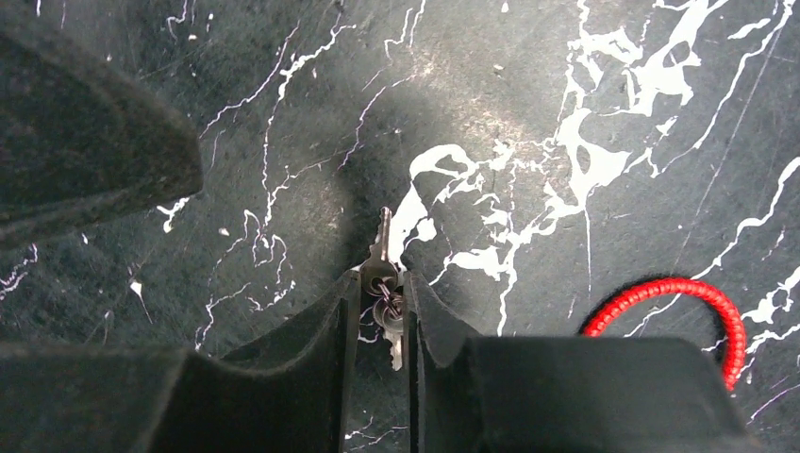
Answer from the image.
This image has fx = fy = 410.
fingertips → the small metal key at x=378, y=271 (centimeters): 0.3
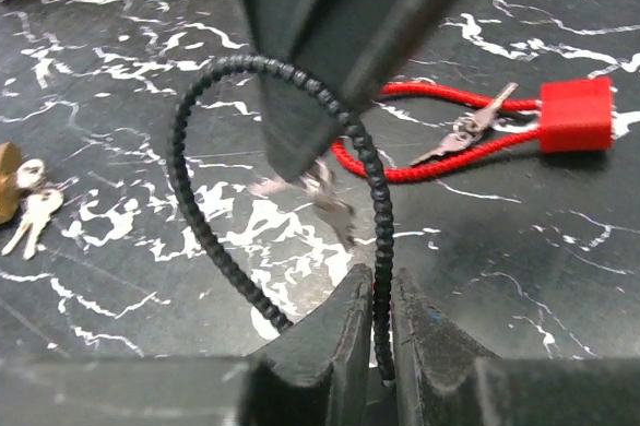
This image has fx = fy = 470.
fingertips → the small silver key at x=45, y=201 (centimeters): 23.3
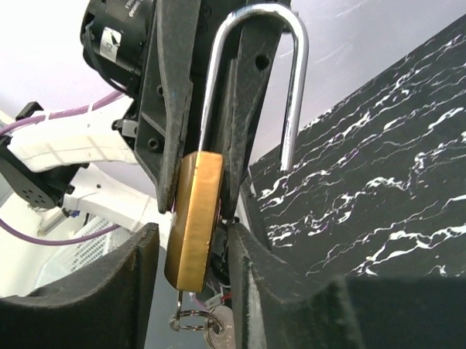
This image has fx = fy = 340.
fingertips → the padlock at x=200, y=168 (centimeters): 4.8
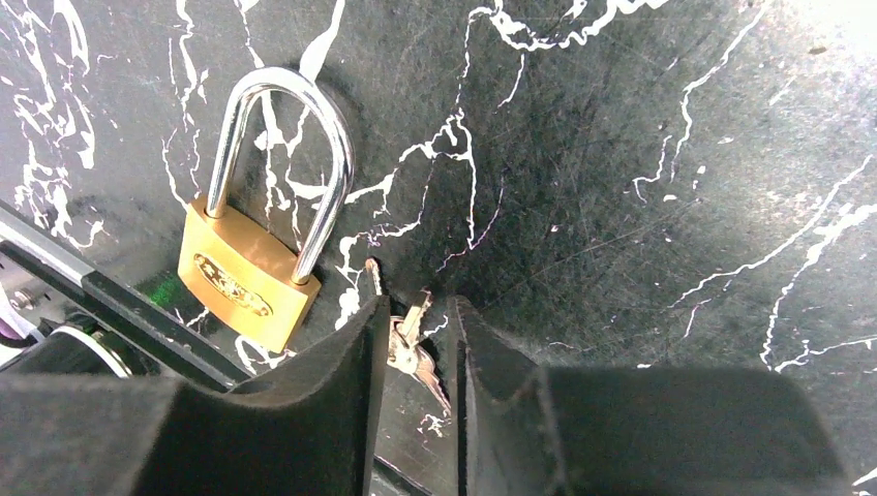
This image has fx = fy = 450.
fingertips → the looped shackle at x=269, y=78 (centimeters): 8.1
